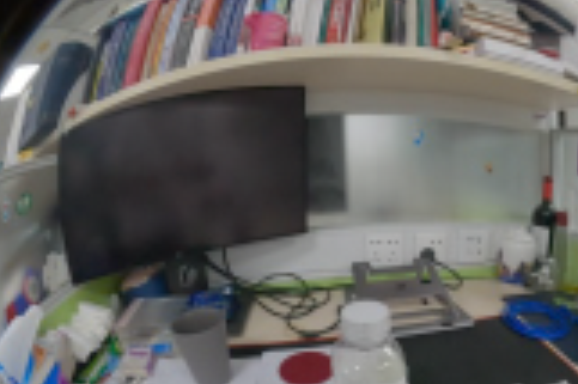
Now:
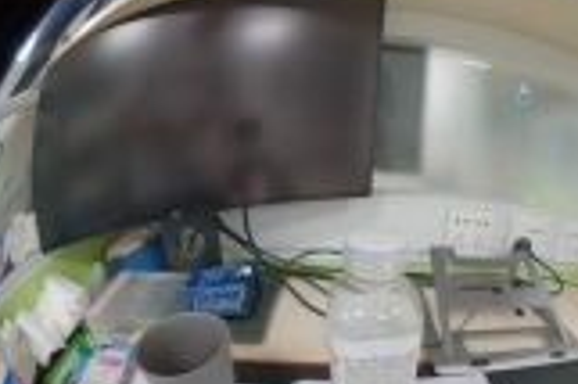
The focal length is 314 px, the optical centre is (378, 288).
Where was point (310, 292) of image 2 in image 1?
[274, 304]
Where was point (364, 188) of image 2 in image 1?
[302, 227]
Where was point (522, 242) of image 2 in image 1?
[426, 251]
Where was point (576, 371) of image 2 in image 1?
[462, 335]
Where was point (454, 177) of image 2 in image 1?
[368, 210]
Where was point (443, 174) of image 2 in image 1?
[361, 208]
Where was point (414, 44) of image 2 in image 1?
[329, 115]
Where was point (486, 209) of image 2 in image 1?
[395, 230]
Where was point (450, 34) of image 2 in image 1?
[356, 101]
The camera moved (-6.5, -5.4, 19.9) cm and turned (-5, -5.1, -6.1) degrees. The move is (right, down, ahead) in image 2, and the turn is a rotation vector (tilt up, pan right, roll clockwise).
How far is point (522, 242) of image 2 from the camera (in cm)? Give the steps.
Match in image 1: (426, 251)
Lens distortion: too large to triangulate
Depth by eye ≈ 51.8 cm
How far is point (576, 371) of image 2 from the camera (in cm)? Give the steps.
Match in image 1: (462, 335)
Lens distortion: too large to triangulate
Depth by eye ≈ 34.3 cm
